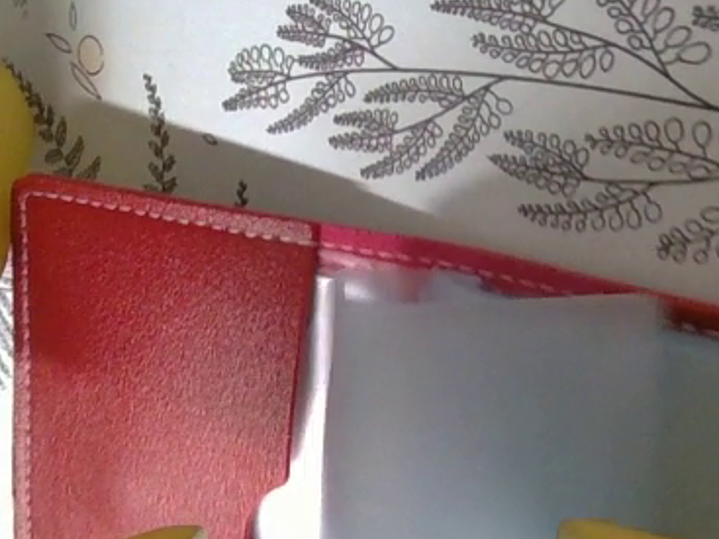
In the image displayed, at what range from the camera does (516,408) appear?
94 mm

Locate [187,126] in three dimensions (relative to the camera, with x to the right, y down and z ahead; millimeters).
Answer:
(-30, -25, 133)

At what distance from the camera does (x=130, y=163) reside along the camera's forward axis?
5.66 inches

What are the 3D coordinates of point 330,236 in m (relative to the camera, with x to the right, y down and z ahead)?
(-0.004, -0.005, 0.112)

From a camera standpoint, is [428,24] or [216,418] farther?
[216,418]

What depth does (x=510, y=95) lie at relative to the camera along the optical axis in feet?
0.33

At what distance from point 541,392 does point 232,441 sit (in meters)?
0.06

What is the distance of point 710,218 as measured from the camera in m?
0.09

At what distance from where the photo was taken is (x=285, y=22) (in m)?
0.12

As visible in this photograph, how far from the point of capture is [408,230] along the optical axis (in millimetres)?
112

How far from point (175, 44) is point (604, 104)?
7.5cm

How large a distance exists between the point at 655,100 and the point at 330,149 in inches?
1.91

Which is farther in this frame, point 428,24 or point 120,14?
point 120,14

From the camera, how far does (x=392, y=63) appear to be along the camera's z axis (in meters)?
0.11

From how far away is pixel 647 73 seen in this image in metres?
0.09

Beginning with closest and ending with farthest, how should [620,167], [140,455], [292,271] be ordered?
[620,167]
[292,271]
[140,455]

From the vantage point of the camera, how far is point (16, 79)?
0.520ft

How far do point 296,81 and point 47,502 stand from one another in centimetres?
9.6

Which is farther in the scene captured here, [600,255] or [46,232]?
[46,232]

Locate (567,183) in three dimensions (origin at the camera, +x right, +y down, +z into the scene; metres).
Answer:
(0.027, -0.011, 0.098)

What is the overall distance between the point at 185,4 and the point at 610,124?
0.245 feet

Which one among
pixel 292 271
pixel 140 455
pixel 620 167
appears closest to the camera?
pixel 620 167
